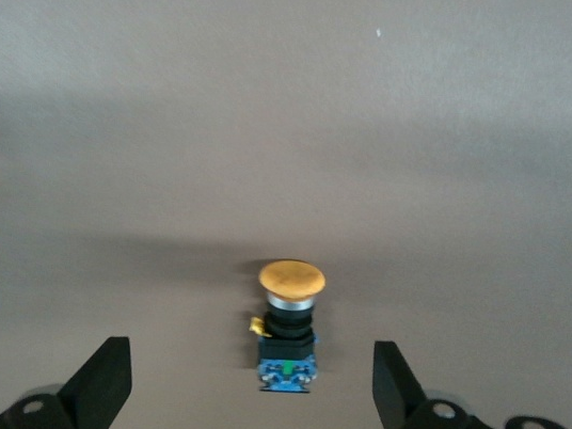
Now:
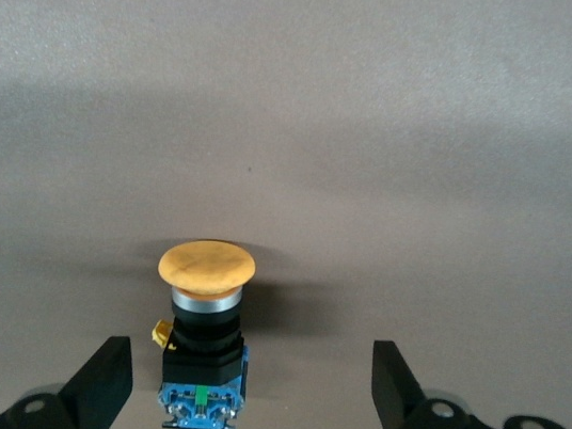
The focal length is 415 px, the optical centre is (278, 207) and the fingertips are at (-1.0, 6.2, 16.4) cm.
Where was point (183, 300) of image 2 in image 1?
[276, 301]
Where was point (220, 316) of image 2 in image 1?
[301, 313]
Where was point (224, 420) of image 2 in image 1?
[302, 385]
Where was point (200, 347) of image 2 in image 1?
[287, 334]
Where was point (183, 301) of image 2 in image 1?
[276, 302]
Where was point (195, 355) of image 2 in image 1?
[284, 339]
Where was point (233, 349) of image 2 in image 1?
[308, 335]
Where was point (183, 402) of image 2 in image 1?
[274, 373]
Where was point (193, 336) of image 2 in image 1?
[283, 326]
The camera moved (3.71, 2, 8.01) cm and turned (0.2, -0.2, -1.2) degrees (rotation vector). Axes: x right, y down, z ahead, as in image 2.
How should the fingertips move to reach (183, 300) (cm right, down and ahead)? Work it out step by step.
Same point in image 1: (276, 301)
Lens distortion: small
Corrected for the turn = (276, 301) rotated by (-0.2, 0.2, 1.2) degrees = (275, 302)
Shift in x = 275 - 183 = 92 px
Pixels from centre = 275 - 278 = -3 px
Depth = (focal length * move right - pixels from centre * move ahead) / shift = (415 * 3.71 - (-3) * 8.01) / 92 = (1539.65 - (-24.03)) / 92 = 1563.68 / 92 = 17.0 cm
Right of the camera = (x - centre x) * depth / focal length = (183 - 278) * 17.0 / 415 = -3.9 cm
Down from the camera = (y - centre y) * depth / focal length = (300 - 207) * 17.0 / 415 = 3.8 cm
Offset = (right, down, depth) - fingertips = (-3.9, 3.8, 17.0) - (-1.0, 6.2, 16.4) = (-2.9, -2.4, 0.6) cm
Between the fingers? no
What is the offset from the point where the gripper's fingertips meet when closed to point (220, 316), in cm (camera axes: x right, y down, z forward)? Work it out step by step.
Same point in image 1: (301, 313)
Lens distortion: small
Corrected for the turn = (301, 313) rotated by (-0.2, 0.2, 1.2) degrees = (300, 315)
Shift in x = 300 - 220 = 80 px
Pixels from centre = 300 - 278 = 22 px
Depth = (focal length * move right - pixels from centre * move ahead) / shift = (415 * 3.71 - 22 * 8.01) / 80 = (1539.65 - 176.22) / 80 = 1363.43 / 80 = 17.0 cm
Right of the camera = (x - centre x) * depth / focal length = (220 - 278) * 17.0 / 415 = -2.4 cm
Down from the camera = (y - centre y) * depth / focal length = (316 - 207) * 17.0 / 415 = 4.5 cm
Offset = (right, down, depth) - fingertips = (-2.4, 4.5, 17.0) - (-1.0, 6.2, 16.4) = (-1.4, -1.7, 0.6) cm
Between the fingers? maybe
